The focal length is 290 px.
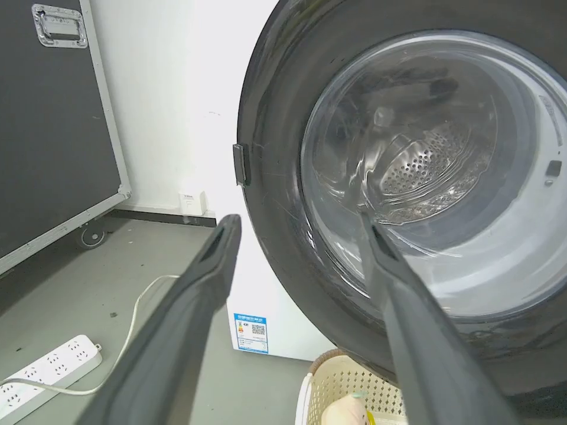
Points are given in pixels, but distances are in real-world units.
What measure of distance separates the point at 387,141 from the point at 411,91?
3.02 inches

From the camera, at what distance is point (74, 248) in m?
1.128

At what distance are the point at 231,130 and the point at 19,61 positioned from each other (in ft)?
2.370

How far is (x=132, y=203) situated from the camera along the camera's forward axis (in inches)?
49.67

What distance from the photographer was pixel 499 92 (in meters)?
0.343

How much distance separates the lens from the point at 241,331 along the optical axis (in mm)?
621

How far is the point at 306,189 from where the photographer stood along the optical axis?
0.433 m

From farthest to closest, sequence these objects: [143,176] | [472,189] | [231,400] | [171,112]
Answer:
[143,176], [171,112], [231,400], [472,189]

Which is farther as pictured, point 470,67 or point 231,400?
point 231,400

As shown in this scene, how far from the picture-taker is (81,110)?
3.052 ft

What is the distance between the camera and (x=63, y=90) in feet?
2.828

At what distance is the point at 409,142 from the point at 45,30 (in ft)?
3.257

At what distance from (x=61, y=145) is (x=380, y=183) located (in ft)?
3.075

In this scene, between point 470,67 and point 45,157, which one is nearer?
point 470,67

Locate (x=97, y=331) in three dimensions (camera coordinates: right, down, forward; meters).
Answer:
(-0.477, 0.305, 0.765)

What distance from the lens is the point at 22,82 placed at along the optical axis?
29.54 inches

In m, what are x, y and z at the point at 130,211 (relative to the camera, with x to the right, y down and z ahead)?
(-0.659, -0.006, 1.282)

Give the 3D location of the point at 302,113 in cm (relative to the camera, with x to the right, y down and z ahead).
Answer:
(2.4, -13.3, 38.2)

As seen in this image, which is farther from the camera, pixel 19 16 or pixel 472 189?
pixel 19 16

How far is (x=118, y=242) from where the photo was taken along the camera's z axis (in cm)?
115.0

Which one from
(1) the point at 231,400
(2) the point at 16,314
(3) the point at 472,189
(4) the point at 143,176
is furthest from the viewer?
(4) the point at 143,176

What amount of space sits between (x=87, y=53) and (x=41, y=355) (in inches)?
34.19

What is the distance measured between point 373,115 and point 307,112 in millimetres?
100
